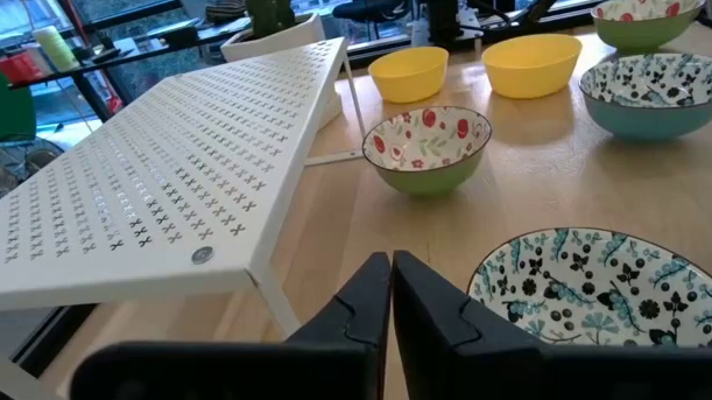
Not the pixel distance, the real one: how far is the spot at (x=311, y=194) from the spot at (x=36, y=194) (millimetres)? 236 mm
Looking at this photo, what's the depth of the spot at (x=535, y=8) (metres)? 0.644 m
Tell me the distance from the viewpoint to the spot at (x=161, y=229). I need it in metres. 0.178 m
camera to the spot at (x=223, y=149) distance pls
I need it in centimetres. 23.5 cm
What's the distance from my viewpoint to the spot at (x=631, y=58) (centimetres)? 39.0 cm
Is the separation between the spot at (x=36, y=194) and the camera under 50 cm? yes
